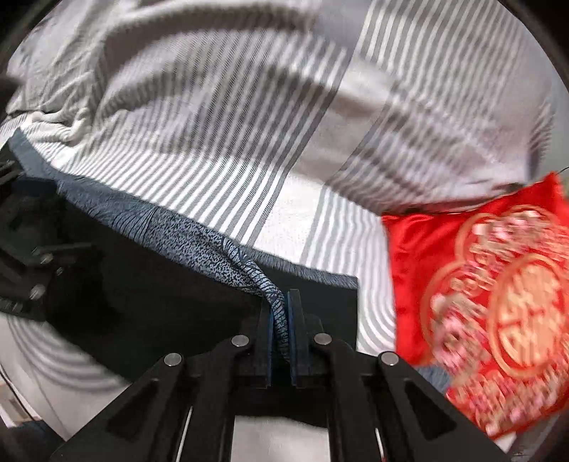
In the actual world, the spot at column 442, row 228 is how far from the spot at column 116, row 154? No need to be exact. Tell me briefly.
Roughly 47 centimetres in a straight line.
Give me the depth of the spot at column 116, row 154. No need to be exact. Tell me briefly.
Maybe 23 centimetres.
Camera-to-spot at column 146, row 138 range? No need to be exact. Tell me briefly.
Approximately 24 centimetres.
The spot at column 442, row 228 — depth? No need to be exact. Tell me briefly.
About 24 centimetres.
Give an estimate of the distance between the spot at column 196, row 133 and the spot at column 146, row 138. No need to be exact. Answer in a sentence.
My estimate is 8 centimetres.
